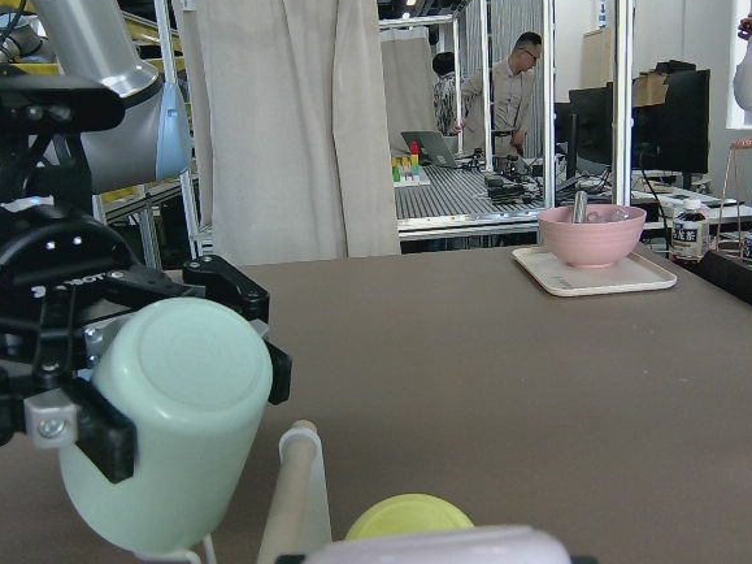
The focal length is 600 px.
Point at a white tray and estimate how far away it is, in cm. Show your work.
Pixel: (634, 272)
Endpoints: (526, 269), (675, 280)
Span in the image = √((675 − 526)² + (280 − 269)²) = 149 px
Physical span ≈ 24.8 cm
Distance from the camera = focal length × physical span / span in the image = 600 × 24.8 / 149 = 99.9 cm
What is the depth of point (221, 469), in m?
0.250
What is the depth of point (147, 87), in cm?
73.3
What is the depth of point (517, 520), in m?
0.473
